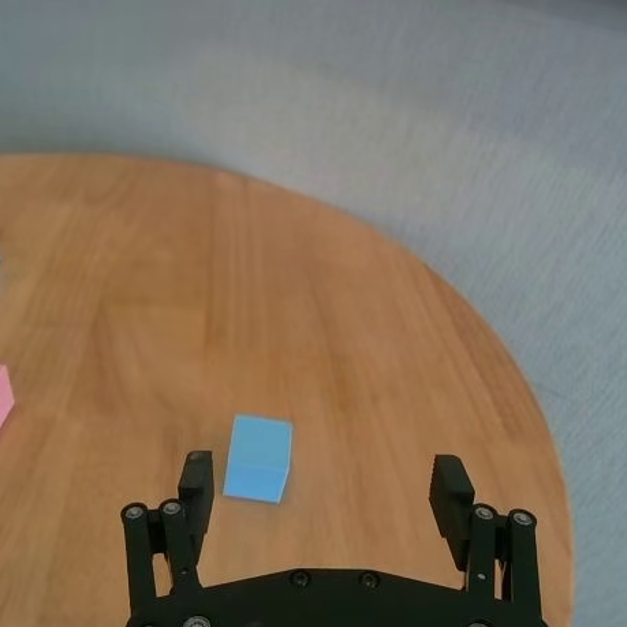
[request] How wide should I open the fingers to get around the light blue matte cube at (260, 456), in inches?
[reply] Close to 1.2 in.
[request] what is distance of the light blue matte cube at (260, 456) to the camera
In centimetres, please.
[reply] That's 26.3 cm.
